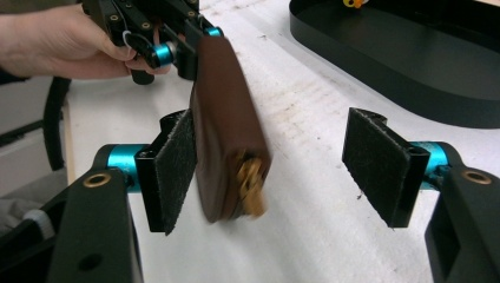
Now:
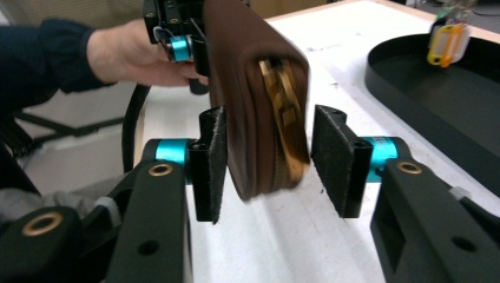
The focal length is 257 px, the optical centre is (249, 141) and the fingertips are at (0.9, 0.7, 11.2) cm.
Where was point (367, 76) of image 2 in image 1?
[292, 25]
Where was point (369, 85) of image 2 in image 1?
[294, 33]
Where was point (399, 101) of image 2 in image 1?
[323, 44]
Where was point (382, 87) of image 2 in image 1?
[307, 33]
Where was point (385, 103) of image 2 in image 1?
[310, 47]
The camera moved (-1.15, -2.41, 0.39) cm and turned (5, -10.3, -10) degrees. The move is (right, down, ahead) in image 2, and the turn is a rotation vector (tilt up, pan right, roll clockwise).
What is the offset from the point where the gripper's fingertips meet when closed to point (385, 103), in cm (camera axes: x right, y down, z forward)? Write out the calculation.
Match in image 1: (310, 47)
Lens distortion: small
Without the rotation = (310, 47) rotated by (-5, 10.3, 10) degrees = (373, 83)
Disparity in y = 83 - 103 = -20 px
Pixels from centre = 83 - 141 = -58 px
Depth = (focal length * move down - pixels from centre * move ahead) / disparity = (257 * (-2.41) - (-58) * 0.39) / (-20) = (-619.37 - (-22.62)) / (-20) = -596.75 / (-20) = 29.8 cm
Right of the camera = (x - centre x) * depth / focal length = (385 - 249) * 29.8 / 257 = 15.8 cm
Down from the camera = (y - centre y) * depth / focal length = (103 - 141) * 29.8 / 257 = -4.4 cm
From the fingertips = (right, down, depth) - fingertips = (15.8, -4.4, 29.8) - (0.9, 0.7, 11.2) = (14.9, -5.1, 18.6) cm
Would closing now pinch that exact spot? no
